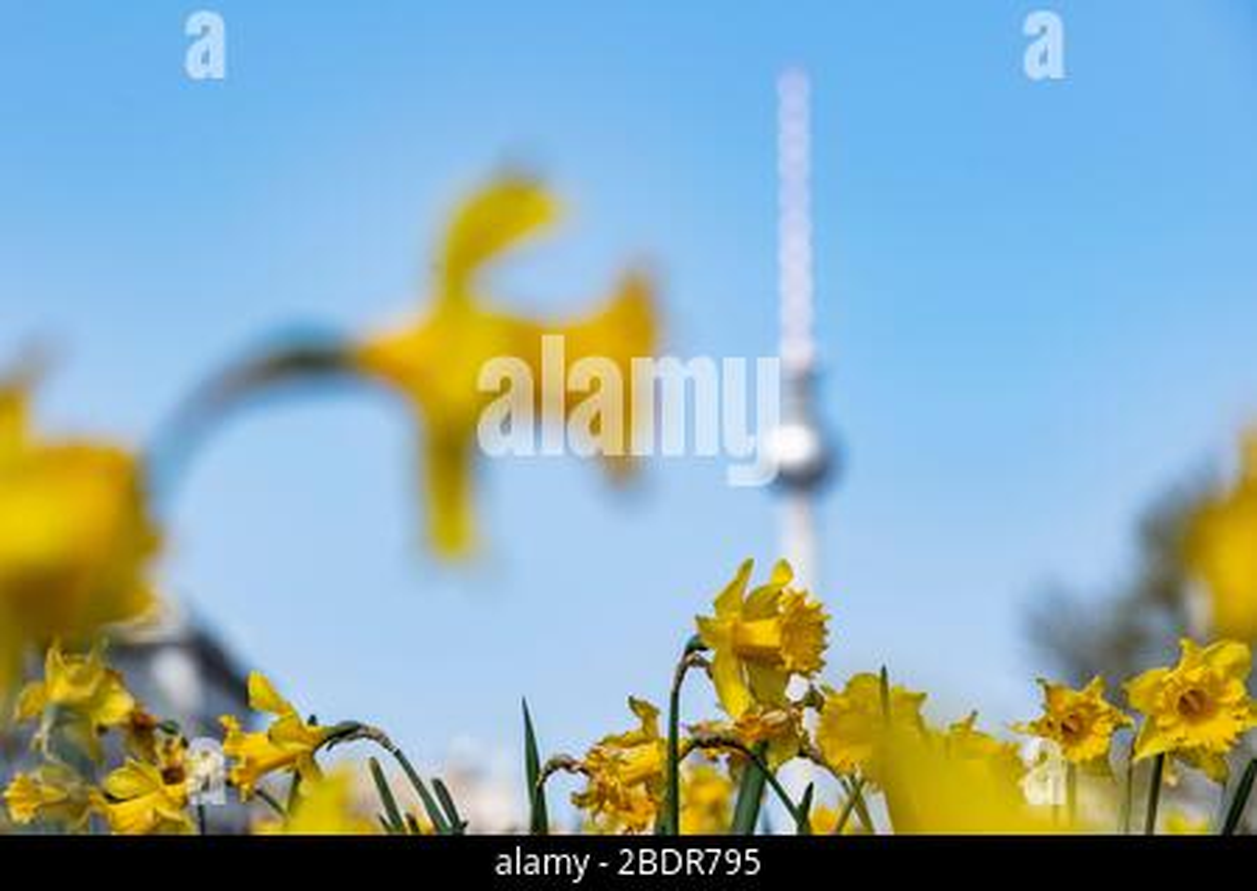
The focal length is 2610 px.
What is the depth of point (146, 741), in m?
2.110
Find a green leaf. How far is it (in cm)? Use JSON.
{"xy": [534, 780], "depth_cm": 185.1}
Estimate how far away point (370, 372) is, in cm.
104.7
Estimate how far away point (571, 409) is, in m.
1.051
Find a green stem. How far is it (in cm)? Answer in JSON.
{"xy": [677, 735], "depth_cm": 171.7}
